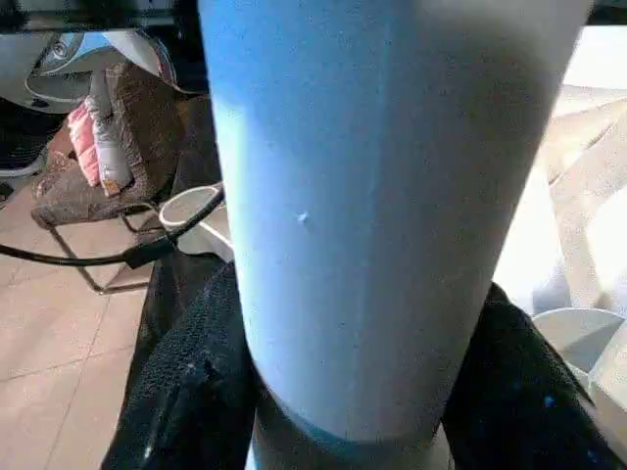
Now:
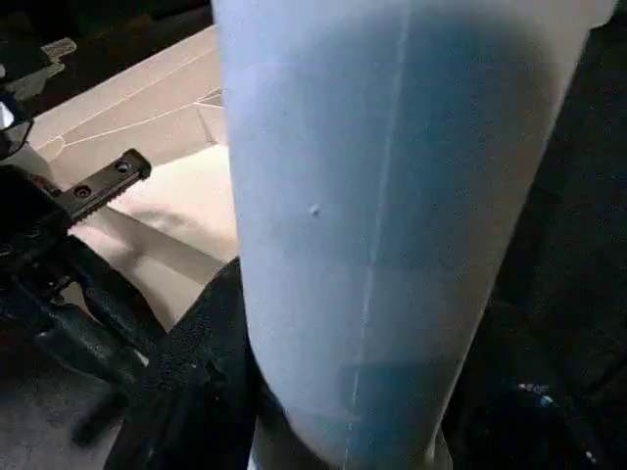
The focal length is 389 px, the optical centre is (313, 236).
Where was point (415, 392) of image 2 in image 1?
on the gripper
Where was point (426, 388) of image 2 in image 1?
on the gripper
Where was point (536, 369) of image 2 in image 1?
on the gripper
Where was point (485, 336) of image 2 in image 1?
on the gripper
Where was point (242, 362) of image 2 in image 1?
on the gripper
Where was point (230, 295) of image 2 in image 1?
on the gripper
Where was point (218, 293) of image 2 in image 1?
on the gripper
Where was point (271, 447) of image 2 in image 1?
on the gripper
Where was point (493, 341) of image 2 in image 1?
on the gripper
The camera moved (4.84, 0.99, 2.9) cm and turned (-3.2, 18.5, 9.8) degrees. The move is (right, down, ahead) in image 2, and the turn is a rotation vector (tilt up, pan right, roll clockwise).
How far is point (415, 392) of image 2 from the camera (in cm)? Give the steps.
Same point in image 1: it moves with the camera, so can't triangulate
Estimated depth ≈ 6.5 cm
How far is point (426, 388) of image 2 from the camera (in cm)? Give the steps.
Same point in image 1: it moves with the camera, so can't triangulate
Estimated depth ≈ 6.5 cm
